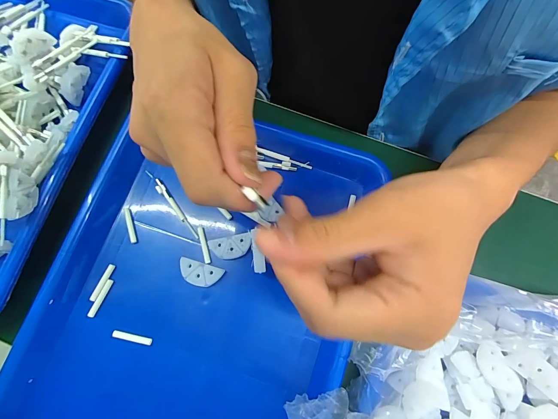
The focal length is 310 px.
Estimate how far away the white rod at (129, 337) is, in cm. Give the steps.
Edge pixels: (112, 333), (152, 343)
Physical size ≈ 3.5 cm
Apparent size = √((152 - 112)² + (343 - 333)²) = 41 px
Depth = focal length · physical size / apparent size = 310 · 3.5 / 41 = 26.5 cm
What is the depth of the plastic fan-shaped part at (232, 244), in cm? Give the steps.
Edge pixels: (208, 247), (251, 238)
Physical size ≈ 3.9 cm
Apparent size = √((251 - 208)² + (247 - 238)²) = 44 px
Depth = focal length · physical size / apparent size = 310 · 3.9 / 44 = 27.5 cm
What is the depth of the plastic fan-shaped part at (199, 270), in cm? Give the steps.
Edge pixels: (179, 261), (223, 275)
Physical size ≈ 4.0 cm
Apparent size = √((223 - 179)² + (275 - 261)²) = 46 px
Depth = focal length · physical size / apparent size = 310 · 4.0 / 46 = 27.0 cm
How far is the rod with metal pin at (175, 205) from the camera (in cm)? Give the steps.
Edge pixels: (148, 171), (197, 239)
Physical size ≈ 7.8 cm
Apparent size = √((197 - 148)² + (239 - 171)²) = 84 px
Depth = focal length · physical size / apparent size = 310 · 7.8 / 84 = 28.8 cm
